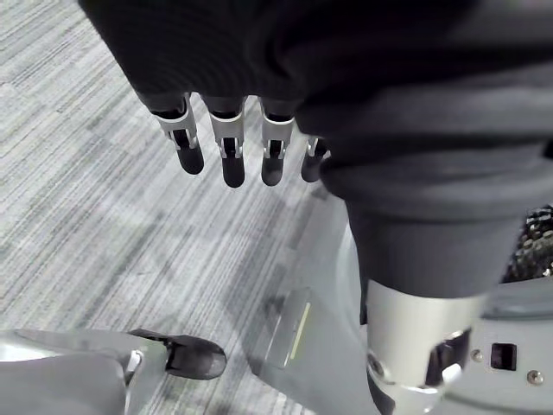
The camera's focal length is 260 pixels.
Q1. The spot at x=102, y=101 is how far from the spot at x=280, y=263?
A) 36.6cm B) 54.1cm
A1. B

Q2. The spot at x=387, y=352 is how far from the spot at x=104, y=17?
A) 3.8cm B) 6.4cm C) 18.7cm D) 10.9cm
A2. D

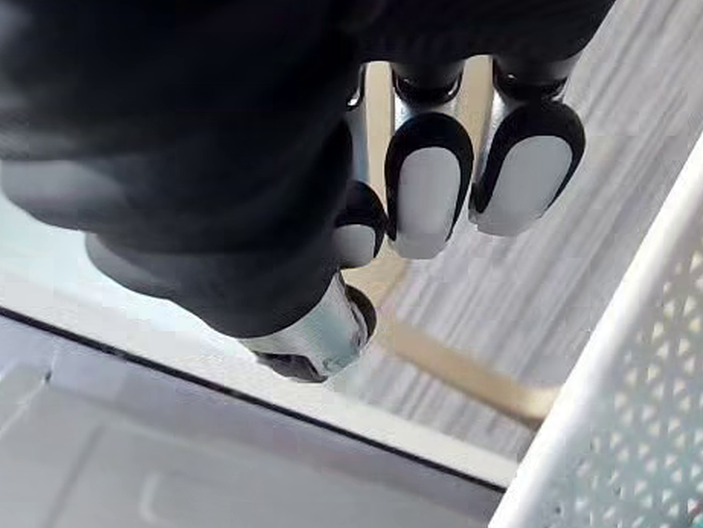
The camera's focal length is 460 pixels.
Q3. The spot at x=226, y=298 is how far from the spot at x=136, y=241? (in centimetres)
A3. 1.8cm

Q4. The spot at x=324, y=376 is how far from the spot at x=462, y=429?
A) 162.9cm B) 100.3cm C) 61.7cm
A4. B

